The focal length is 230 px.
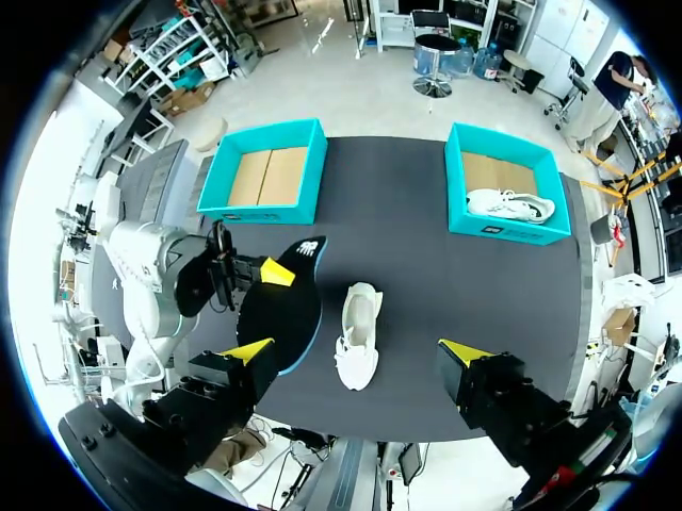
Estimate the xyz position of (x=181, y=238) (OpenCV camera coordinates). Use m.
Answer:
(-0.255, -0.033, 0.249)

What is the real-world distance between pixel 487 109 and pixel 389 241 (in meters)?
2.031

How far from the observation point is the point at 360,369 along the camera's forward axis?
51.4 cm

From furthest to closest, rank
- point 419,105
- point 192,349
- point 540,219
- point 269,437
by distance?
point 419,105
point 269,437
point 192,349
point 540,219

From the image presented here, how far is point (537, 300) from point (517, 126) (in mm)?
1960

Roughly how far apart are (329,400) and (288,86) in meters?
2.718

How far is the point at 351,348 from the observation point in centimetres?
48.4

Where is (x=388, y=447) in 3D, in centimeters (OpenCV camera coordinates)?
(16.6, 101.1, 90.0)

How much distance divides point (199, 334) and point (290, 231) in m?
0.530

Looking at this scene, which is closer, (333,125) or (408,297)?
(408,297)

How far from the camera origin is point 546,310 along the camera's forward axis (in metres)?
0.525

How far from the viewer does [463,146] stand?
0.598m

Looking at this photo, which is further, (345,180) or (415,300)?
(345,180)

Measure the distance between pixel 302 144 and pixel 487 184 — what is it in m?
0.632

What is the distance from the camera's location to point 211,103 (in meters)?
1.965

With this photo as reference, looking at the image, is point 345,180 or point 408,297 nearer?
point 408,297

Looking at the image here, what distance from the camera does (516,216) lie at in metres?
0.498

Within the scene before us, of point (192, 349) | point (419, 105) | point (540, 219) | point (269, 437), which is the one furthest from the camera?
point (419, 105)

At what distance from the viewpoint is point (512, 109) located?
1.478 metres

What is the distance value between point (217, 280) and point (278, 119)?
210.2 cm

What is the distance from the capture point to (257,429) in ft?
4.288

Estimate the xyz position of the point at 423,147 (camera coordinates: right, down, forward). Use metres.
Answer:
(0.216, -0.378, 0.647)

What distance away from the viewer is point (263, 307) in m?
0.212
